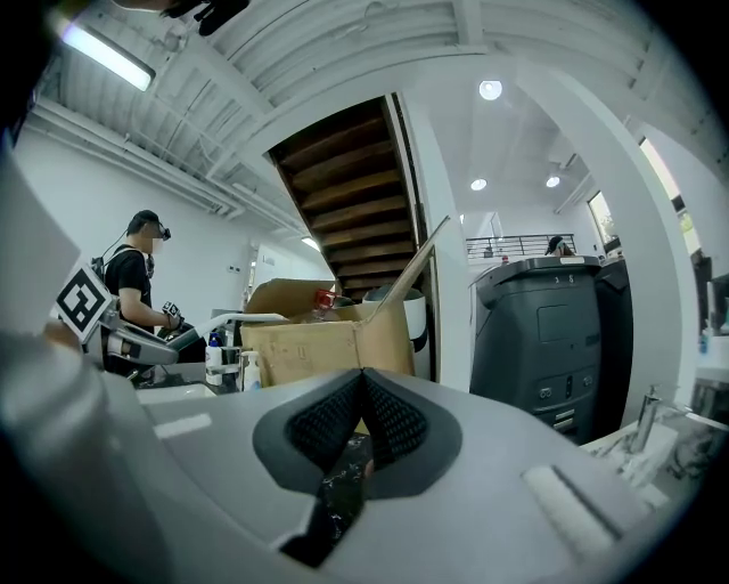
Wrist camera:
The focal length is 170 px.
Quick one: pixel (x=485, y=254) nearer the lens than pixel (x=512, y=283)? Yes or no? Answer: no
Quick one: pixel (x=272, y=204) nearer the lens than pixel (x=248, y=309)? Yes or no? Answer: no
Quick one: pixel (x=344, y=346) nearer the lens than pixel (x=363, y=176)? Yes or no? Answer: yes
